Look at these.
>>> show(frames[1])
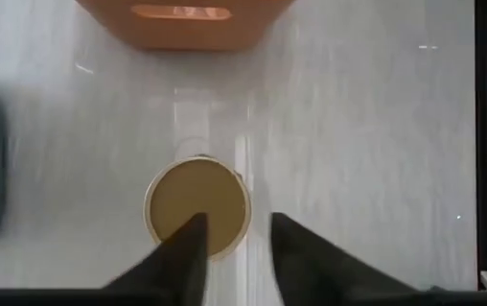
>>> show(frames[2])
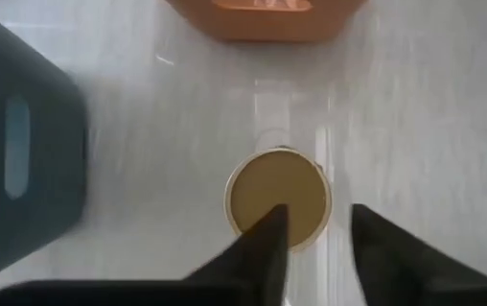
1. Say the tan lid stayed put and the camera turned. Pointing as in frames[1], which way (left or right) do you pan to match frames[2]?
left
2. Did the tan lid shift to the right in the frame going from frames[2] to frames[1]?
no
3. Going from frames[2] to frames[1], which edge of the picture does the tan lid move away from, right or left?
right
